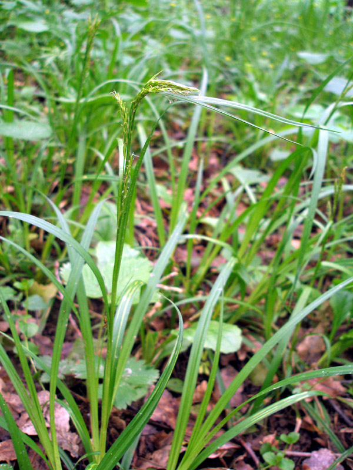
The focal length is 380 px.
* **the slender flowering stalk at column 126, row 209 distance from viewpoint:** 25cm
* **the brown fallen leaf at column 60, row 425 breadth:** 4cm
